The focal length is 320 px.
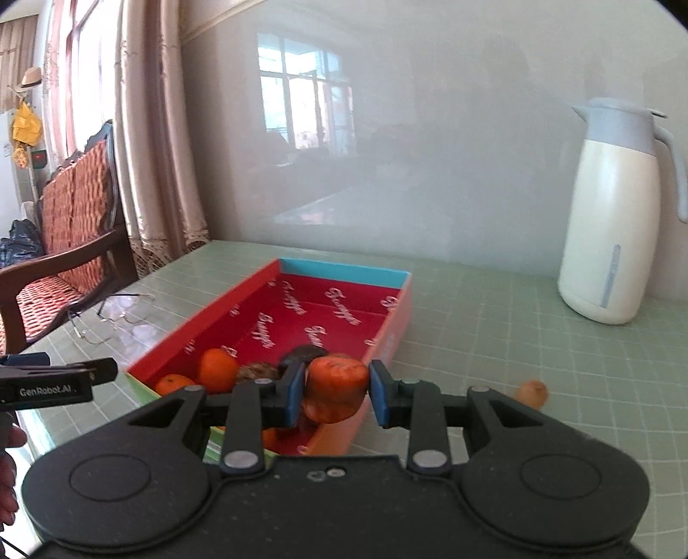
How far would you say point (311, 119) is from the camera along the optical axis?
514 millimetres

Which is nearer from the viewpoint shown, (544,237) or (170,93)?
(544,237)

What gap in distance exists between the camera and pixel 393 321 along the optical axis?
0.269m

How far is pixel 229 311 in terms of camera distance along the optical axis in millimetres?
323

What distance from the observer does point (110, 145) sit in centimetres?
65.8

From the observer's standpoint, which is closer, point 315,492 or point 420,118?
point 315,492

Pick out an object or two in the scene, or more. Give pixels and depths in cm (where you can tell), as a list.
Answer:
- orange fruit [338, 382]: 11.9 cm
- table [473, 326]: 33.0 cm
- white jug [615, 224]
- red-lined box [206, 320]: 29.5 cm

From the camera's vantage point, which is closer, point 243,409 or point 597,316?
point 243,409

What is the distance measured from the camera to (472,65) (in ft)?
1.143

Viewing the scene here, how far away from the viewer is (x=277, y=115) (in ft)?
1.781

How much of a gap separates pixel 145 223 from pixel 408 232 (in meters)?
0.580

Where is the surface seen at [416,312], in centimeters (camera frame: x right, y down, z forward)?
(9.2, 2.3, 36.9)

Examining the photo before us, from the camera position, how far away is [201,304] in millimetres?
426

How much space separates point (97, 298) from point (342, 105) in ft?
2.593

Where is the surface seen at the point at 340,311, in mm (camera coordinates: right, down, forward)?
(4, 22, 378)

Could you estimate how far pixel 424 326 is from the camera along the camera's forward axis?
341 mm

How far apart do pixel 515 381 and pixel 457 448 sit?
95 millimetres

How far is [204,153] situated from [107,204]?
34.4 cm
